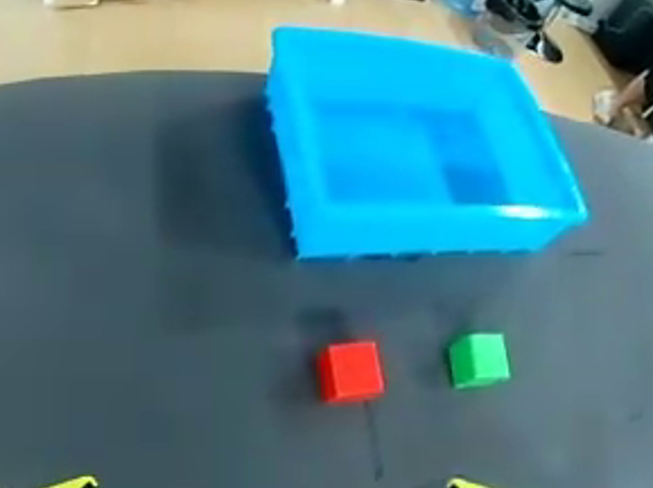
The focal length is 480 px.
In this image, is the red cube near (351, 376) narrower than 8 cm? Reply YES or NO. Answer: YES
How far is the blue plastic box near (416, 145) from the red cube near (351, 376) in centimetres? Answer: 22.1 cm
